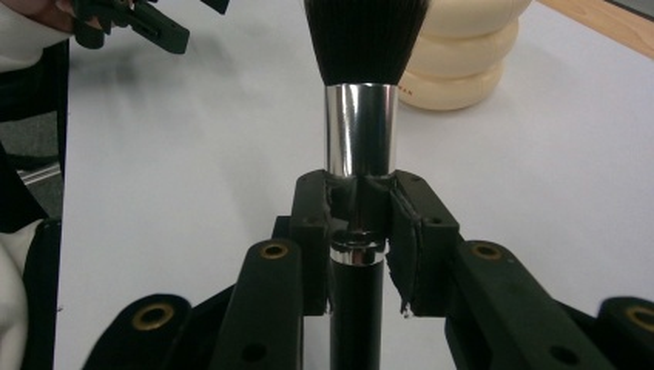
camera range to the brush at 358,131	9.1 cm
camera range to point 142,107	31.1 cm
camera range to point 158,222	23.6 cm
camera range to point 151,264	21.7 cm
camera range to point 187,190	25.2 cm
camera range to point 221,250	22.0 cm
